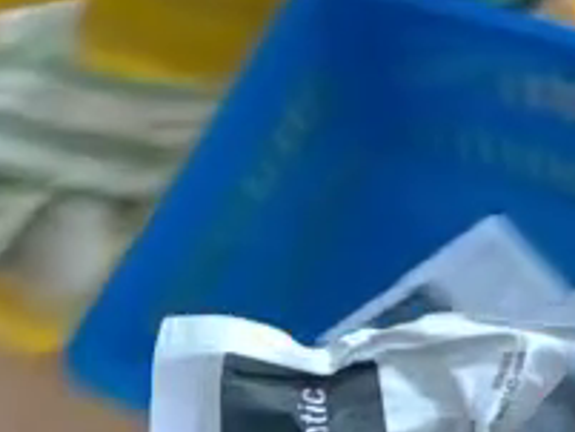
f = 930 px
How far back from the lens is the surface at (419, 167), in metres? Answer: 0.254
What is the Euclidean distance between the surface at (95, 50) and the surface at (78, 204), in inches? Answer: 3.3
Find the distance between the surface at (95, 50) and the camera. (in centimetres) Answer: 32.4
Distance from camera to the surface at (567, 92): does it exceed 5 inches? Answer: yep
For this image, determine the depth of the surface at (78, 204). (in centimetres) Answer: 26.0
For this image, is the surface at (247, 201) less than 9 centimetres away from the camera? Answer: nope
